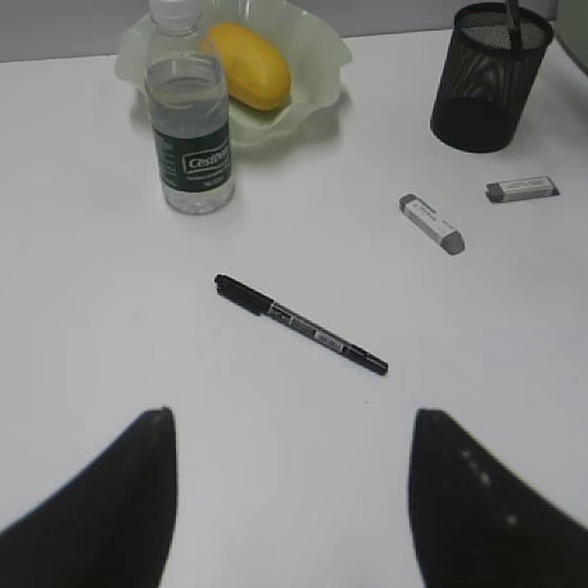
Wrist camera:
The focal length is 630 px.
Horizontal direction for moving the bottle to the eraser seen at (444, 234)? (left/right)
Right.
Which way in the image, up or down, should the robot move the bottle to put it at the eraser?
Down.
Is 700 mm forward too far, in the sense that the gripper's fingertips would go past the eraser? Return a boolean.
True
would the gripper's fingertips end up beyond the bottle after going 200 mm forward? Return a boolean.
False
